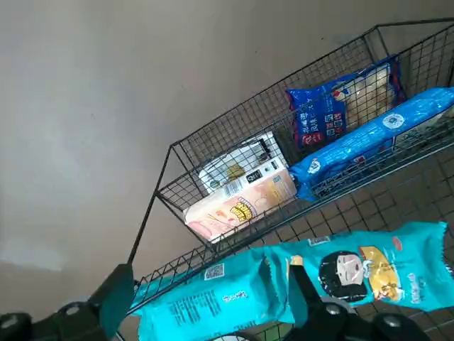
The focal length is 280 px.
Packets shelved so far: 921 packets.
- Gripper-frame vertical error to the cyan packet located at 355,273?
- You need 1.1 centimeters down.
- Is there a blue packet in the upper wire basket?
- Yes, there are blue packets in the upper basket.
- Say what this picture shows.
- It shows a black wire rack holding colourful packaged goods, with parts of my dark gripper at the bottom edge.
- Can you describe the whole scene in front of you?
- I see a black wire rack with two levels standing against a plain greyish surface. The upper basket holds blue packets, a pale pink and cream packet and a white one with black markings, while teal packaging lies below. Dark gripper parts show along the bottom edge of my view.
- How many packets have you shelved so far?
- 921 packets
